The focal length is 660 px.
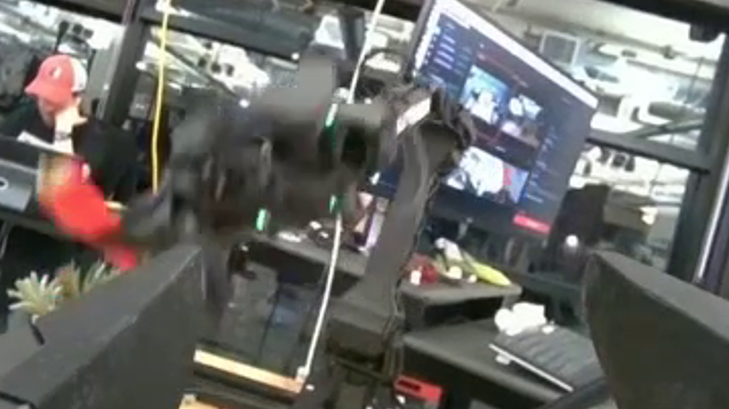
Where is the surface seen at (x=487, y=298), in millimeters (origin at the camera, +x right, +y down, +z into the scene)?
(270, 205, 1483)

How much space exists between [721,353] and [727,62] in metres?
3.719

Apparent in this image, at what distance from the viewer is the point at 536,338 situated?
1296 mm

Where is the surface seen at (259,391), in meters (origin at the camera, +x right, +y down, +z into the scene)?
(-0.137, 0.242, 0.863)

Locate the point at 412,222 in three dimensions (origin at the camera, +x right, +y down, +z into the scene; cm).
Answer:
(5.7, 2.1, 81.1)

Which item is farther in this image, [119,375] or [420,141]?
[420,141]

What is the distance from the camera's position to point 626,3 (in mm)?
3289

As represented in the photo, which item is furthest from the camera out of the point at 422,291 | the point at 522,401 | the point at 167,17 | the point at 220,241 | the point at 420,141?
the point at 167,17

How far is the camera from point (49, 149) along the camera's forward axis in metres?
2.348

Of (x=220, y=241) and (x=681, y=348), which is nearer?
(x=681, y=348)

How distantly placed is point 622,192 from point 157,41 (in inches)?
97.12

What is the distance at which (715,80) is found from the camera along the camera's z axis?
3.303 meters

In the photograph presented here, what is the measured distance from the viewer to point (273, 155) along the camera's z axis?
0.525m

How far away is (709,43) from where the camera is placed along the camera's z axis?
10.803 ft

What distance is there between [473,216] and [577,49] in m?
2.267

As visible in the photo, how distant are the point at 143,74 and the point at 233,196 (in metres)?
3.020

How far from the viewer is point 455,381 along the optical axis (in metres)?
1.101

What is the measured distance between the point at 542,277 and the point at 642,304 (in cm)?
337.3

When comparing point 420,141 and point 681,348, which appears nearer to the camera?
point 681,348

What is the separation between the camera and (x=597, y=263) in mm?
107

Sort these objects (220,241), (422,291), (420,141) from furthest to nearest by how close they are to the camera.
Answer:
(422,291)
(420,141)
(220,241)

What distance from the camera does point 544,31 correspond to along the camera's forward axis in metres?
3.304

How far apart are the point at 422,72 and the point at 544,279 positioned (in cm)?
244.7
